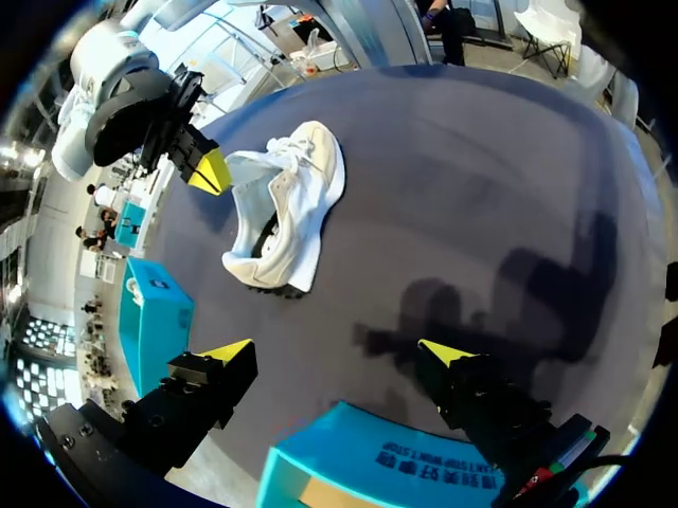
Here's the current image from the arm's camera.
i need the depth for the spot at 425,268
Measure in cm. Number only.
25.5
i need the depth for the spot at 305,316
Measure in cm. Number only.
31.3
i need the depth for the spot at 161,344
Measure in cm. Number only.
37.7
i need the depth for the spot at 196,240
Measure in cm. Number only.
50.4
i need the depth for the spot at 229,222
Measure in cm. Number only.
44.5
